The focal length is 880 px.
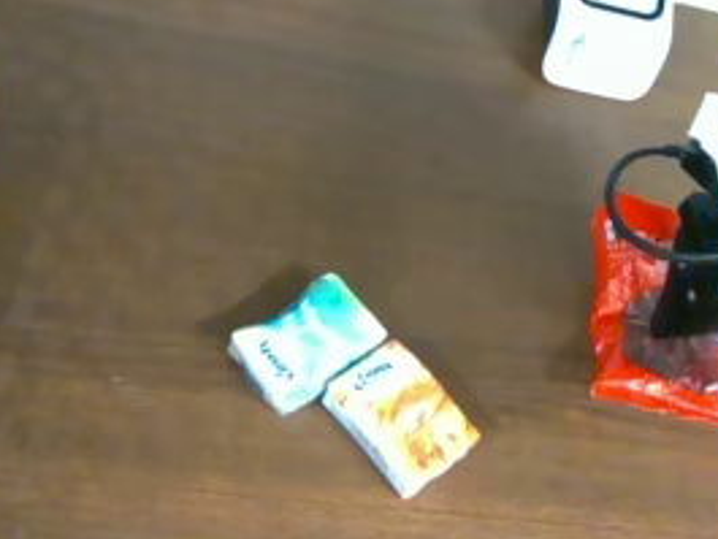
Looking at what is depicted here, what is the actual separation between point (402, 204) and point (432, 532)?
0.726 ft

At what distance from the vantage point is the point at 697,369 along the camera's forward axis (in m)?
0.507

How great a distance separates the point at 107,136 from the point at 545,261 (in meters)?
0.297

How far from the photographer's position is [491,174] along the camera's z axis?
0.622 metres

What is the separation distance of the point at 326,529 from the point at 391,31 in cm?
38.6

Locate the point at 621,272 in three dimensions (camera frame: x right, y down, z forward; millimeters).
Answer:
(165, 2, 538)

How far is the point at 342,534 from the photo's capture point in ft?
1.548

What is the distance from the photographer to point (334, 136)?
61.7 cm

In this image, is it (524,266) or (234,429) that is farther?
(524,266)

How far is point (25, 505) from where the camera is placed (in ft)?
1.498

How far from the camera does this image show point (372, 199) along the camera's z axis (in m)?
0.594

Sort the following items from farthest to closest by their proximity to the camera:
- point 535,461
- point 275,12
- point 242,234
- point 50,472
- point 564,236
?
1. point 275,12
2. point 564,236
3. point 242,234
4. point 535,461
5. point 50,472

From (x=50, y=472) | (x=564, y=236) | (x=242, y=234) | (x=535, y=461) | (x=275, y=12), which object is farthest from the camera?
(x=275, y=12)

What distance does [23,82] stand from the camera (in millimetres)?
596

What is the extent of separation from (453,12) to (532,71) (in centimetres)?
8.1

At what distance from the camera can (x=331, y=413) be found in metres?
0.506

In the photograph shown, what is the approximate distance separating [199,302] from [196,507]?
124 millimetres

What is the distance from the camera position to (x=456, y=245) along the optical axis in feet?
1.919

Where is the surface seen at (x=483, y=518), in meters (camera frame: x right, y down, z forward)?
(0.071, 0.140, 0.487)

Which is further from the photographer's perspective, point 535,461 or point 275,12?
point 275,12

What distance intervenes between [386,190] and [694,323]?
0.734 feet

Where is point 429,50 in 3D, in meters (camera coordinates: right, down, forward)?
(0.056, -0.168, 0.677)
